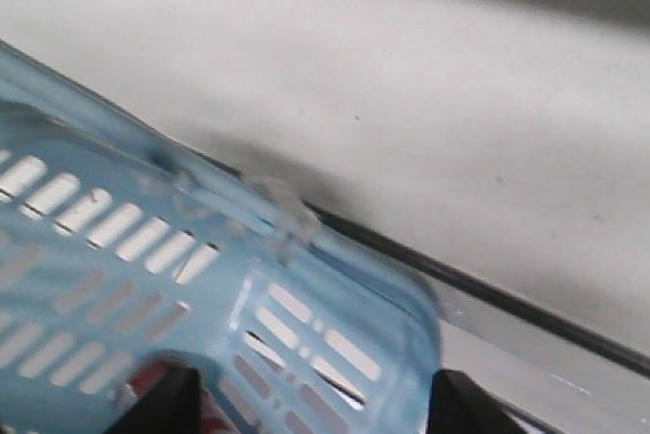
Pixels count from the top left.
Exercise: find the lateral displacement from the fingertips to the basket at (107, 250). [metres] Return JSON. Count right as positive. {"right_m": -0.101}
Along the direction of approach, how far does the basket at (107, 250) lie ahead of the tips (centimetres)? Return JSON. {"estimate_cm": 19.9}
